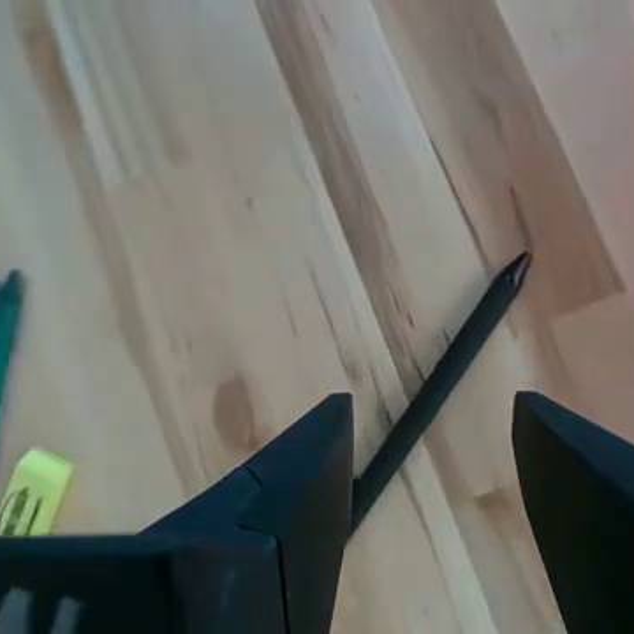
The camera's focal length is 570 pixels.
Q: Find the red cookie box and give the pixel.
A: I can't spot any red cookie box.
